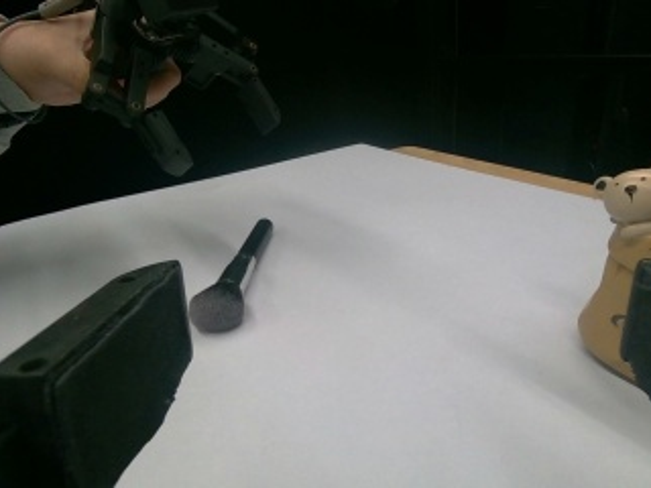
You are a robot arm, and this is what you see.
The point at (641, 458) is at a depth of 17 cm.
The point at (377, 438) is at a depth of 20 cm.
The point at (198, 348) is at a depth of 27 cm.
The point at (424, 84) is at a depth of 153 cm.
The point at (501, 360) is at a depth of 23 cm.
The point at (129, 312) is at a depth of 7 cm.
